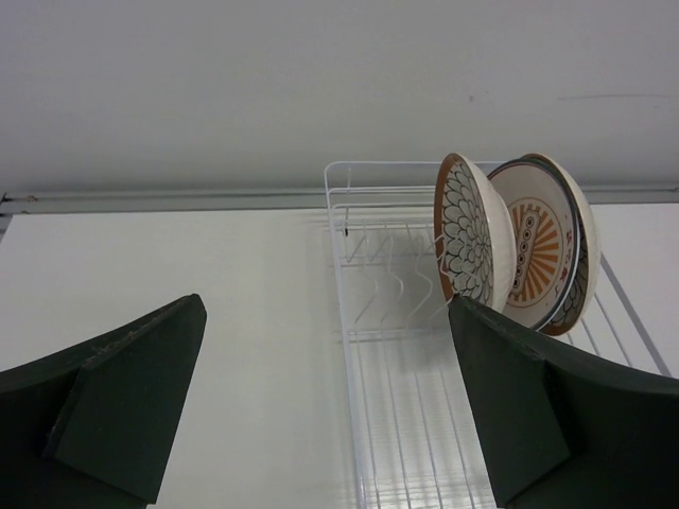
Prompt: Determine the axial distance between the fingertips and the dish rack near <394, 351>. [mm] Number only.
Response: 152

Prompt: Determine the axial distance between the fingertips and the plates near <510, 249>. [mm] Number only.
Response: 164

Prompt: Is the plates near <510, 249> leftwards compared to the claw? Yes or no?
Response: no

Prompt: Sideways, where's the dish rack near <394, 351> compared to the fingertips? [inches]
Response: right: 2.7

